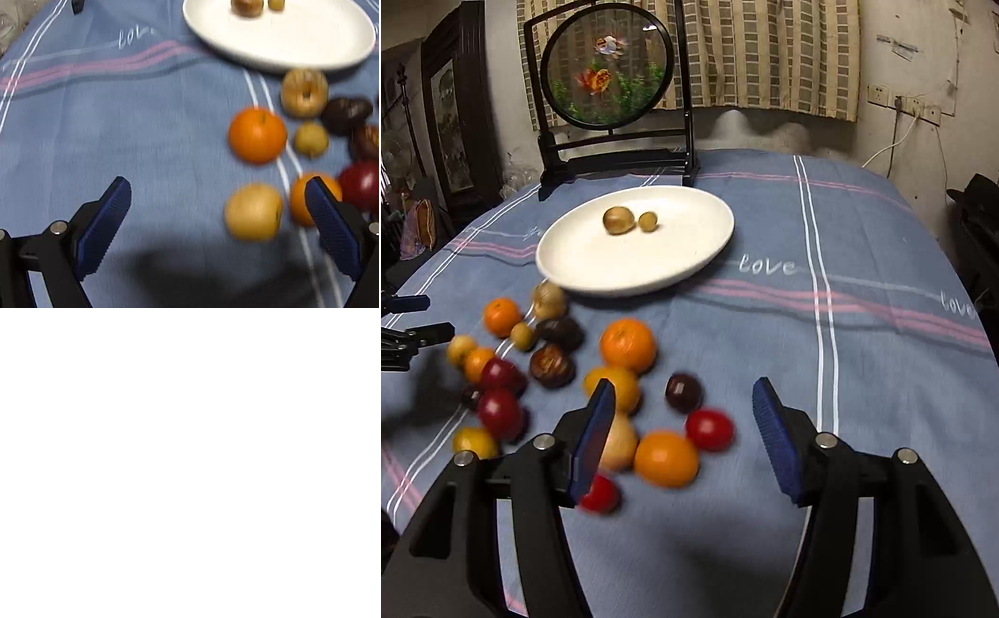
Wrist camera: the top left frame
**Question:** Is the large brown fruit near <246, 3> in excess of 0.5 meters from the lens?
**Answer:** no

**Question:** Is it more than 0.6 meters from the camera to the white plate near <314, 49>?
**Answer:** no

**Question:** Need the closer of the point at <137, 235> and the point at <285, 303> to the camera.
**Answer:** The point at <285, 303> is closest.

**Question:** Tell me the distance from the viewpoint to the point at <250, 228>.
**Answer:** Maybe 0.135 meters.

